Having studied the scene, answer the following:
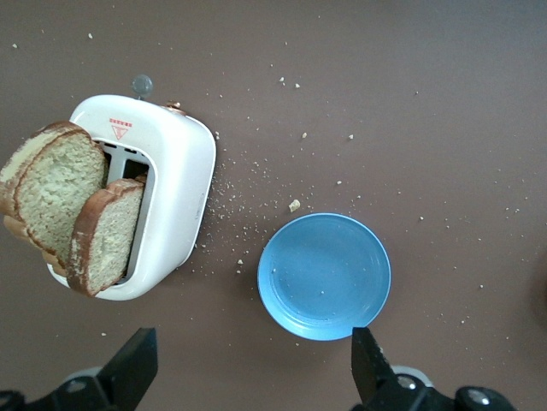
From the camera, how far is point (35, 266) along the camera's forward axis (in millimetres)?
528

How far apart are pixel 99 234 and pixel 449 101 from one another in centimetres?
47.5

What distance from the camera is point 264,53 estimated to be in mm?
472

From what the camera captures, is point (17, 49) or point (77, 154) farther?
point (17, 49)

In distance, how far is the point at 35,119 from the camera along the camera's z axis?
1.629ft

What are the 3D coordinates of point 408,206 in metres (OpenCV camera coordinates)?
(0.196, -0.004, 0.493)

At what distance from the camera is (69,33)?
0.48 m

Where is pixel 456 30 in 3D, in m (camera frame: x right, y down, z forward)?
(0.251, -0.249, 0.457)

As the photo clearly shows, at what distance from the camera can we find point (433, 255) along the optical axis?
50.2cm

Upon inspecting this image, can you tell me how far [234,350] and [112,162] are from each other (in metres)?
0.35

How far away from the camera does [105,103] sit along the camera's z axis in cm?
33.3

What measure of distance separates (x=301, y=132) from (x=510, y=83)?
11.90 inches

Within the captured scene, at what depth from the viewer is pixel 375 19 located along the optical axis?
46.0cm

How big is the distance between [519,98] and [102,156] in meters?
0.55

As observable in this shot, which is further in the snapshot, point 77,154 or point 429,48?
point 429,48

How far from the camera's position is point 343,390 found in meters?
0.54

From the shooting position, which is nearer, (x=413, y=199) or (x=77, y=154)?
(x=77, y=154)
